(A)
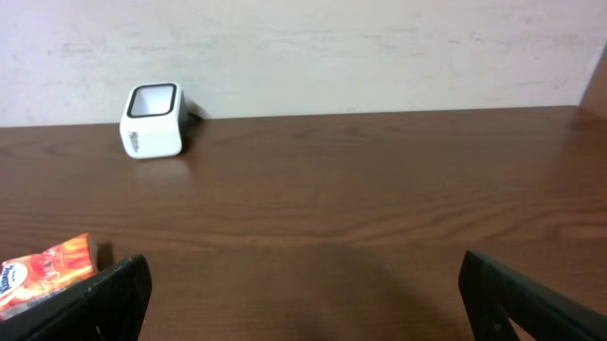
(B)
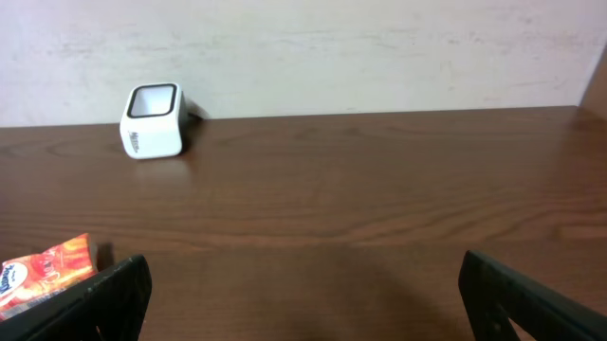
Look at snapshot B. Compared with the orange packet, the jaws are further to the right in the image.
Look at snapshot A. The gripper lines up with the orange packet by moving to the left.
